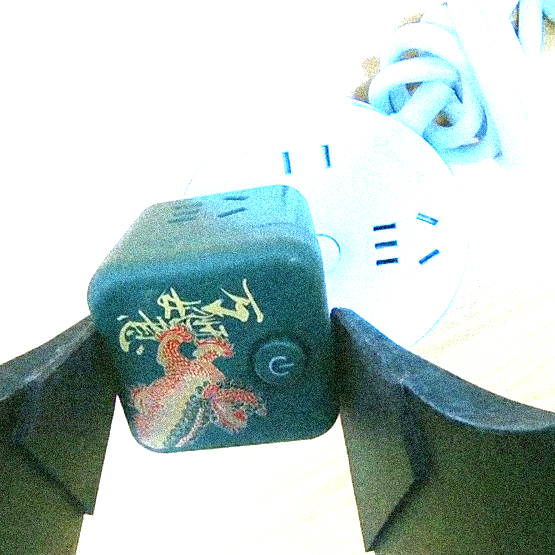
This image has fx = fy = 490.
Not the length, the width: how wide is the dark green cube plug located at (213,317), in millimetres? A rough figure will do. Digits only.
54
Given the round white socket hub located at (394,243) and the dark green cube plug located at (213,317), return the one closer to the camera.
dark green cube plug
